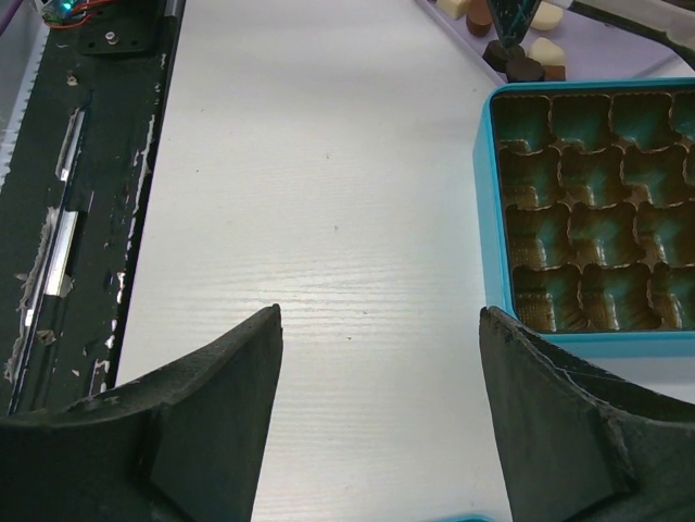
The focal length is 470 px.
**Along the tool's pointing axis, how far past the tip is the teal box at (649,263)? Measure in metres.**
0.102

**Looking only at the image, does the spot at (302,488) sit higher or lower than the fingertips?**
lower

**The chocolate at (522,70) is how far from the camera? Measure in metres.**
0.380

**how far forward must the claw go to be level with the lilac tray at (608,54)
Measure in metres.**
0.316

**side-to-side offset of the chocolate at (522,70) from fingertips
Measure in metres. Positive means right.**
+0.114

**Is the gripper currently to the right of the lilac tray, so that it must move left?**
no

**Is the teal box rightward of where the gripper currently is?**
yes

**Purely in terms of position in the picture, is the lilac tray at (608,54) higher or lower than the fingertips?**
higher

